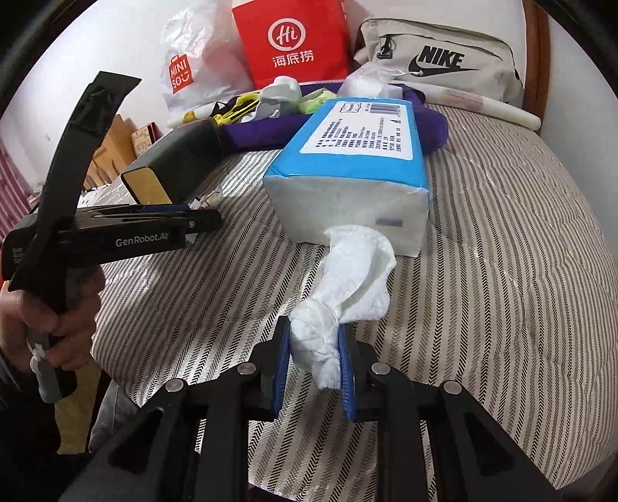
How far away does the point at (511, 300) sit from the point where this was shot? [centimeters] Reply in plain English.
The point at (511, 300) sits 11.4 centimeters from the camera.
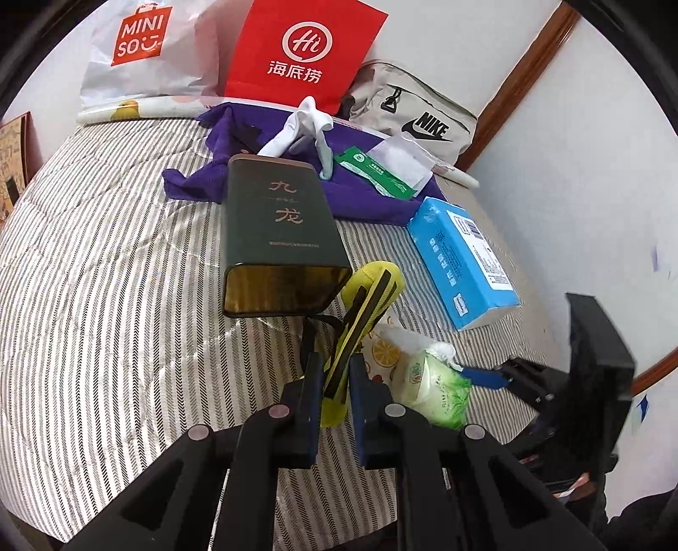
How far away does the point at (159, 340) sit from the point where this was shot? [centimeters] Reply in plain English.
The point at (159, 340) sits 14.5 centimeters from the camera.
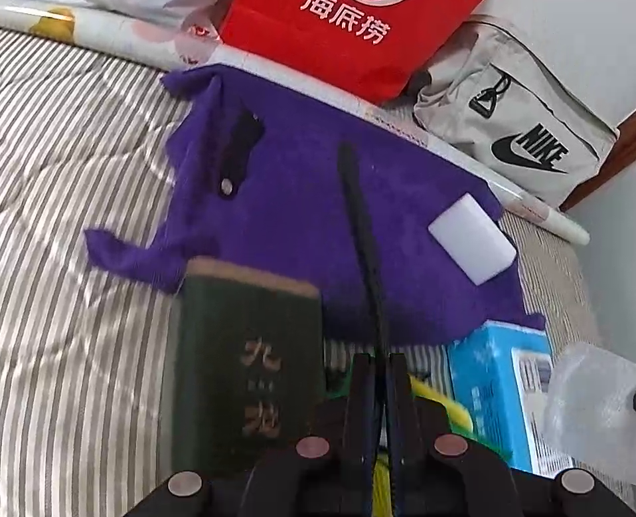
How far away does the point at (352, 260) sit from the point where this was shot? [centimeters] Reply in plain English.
The point at (352, 260) sits 33.3 centimeters from the camera.
